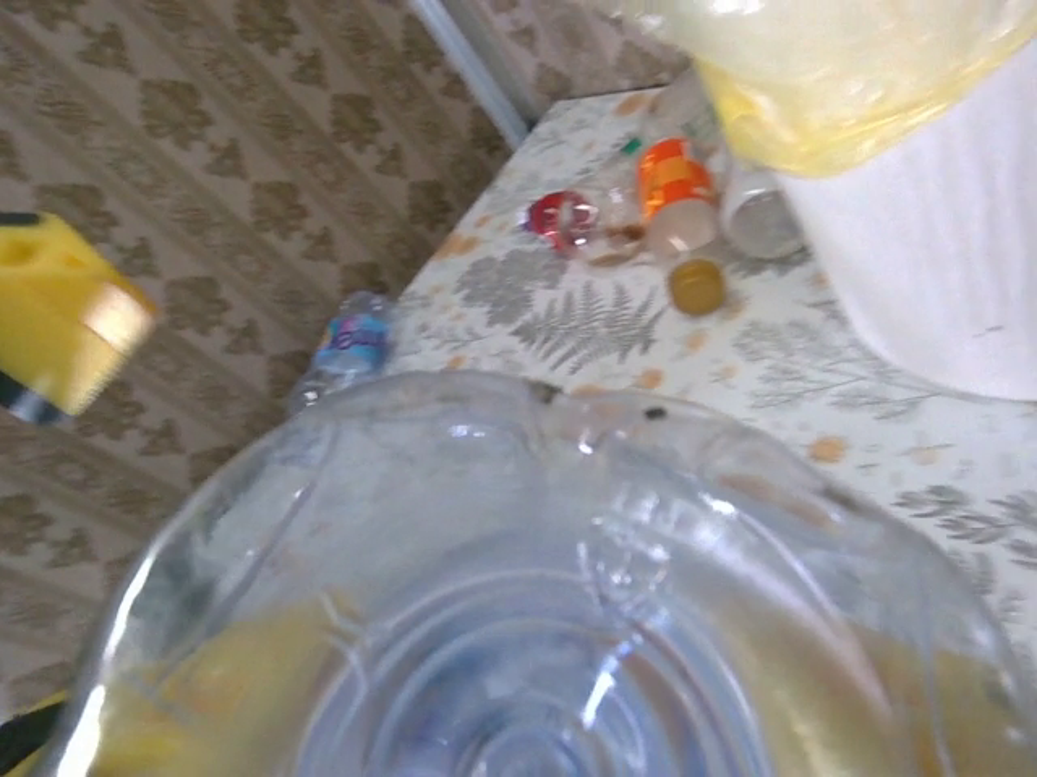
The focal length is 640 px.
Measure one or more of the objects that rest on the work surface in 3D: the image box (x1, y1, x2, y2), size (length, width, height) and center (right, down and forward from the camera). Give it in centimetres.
yellow bottle cap: [668, 257, 726, 316]; [3.6, 1.9, 4.2]; [13.2, -7.1, 45.6] cm

